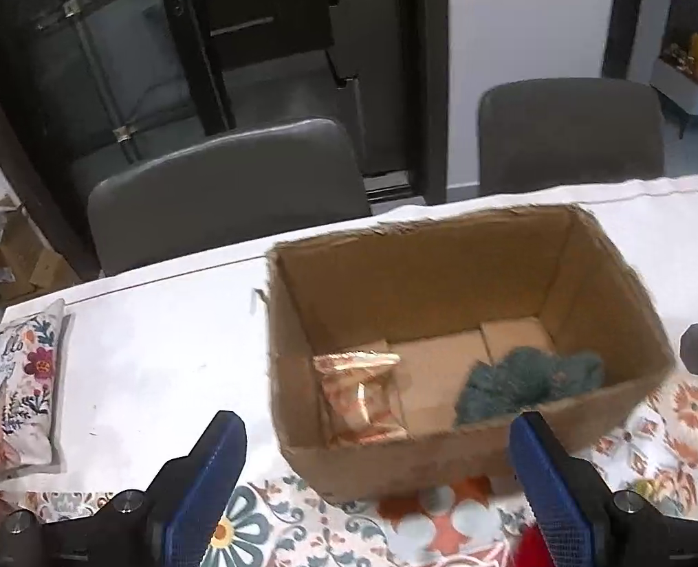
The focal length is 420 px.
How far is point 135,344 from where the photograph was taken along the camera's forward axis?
44.5cm

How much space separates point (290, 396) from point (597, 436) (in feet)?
0.770

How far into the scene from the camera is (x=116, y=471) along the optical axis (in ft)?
1.132

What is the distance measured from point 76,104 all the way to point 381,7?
1.085 meters

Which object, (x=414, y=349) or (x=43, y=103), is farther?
(x=43, y=103)

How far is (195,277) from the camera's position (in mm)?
498

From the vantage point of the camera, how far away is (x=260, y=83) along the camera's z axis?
2739mm

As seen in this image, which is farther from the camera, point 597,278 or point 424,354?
point 424,354

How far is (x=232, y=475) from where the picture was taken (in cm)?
10.2

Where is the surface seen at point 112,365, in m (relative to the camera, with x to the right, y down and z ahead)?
(-0.275, 0.091, 0.429)

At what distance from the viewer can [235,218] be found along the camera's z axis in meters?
0.533

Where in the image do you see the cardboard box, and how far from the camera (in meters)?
(452, 438), 0.205 meters

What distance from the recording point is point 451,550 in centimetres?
27.3

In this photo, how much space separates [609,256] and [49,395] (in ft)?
1.852

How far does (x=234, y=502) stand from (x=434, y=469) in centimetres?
18.2

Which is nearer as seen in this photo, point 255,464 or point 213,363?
point 255,464

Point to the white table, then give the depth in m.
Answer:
(163,356), 0.428 m

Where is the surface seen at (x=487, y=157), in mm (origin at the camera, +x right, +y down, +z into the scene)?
(186, -174, 540)

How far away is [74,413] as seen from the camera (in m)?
0.393
